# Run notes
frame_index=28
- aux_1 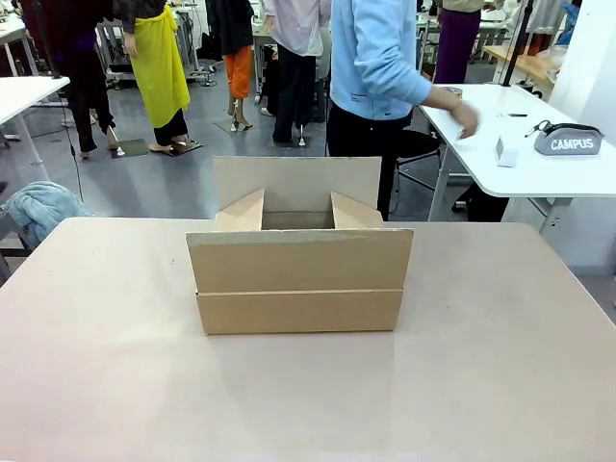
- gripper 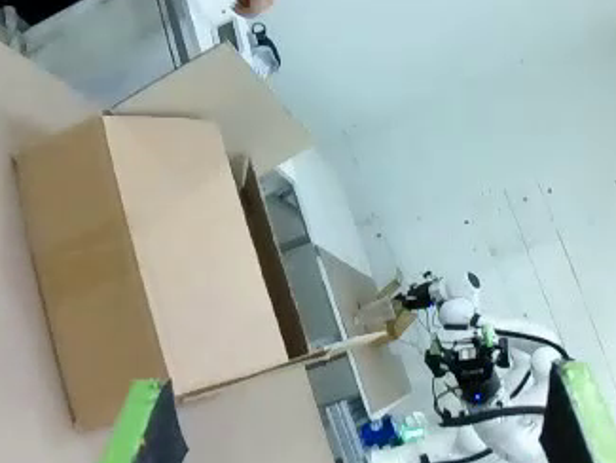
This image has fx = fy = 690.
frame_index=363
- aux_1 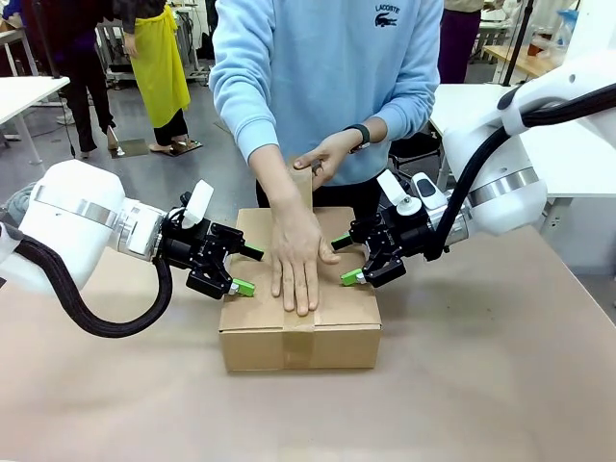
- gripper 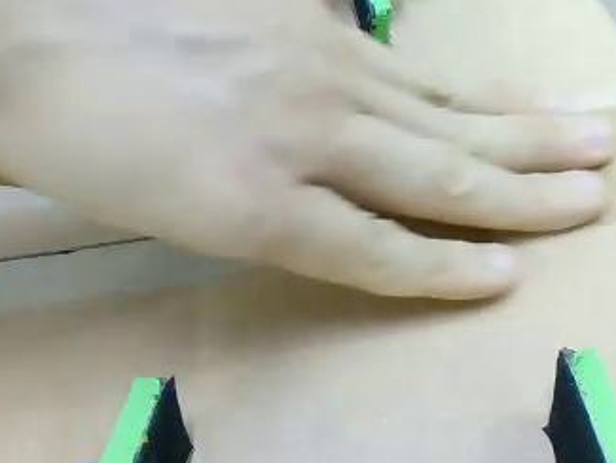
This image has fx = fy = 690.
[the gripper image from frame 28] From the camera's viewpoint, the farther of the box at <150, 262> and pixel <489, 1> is pixel <489, 1>.
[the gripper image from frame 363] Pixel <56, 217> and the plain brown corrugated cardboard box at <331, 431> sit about 0.11 metres from each other.
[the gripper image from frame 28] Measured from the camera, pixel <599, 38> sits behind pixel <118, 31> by 1.26 metres.
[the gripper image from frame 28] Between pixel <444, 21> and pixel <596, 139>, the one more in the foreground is pixel <444, 21>.
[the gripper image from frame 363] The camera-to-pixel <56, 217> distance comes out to 0.20 metres.
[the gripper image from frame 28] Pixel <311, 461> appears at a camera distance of 1.09 metres.
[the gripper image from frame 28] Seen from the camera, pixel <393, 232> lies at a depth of 3.57 metres.
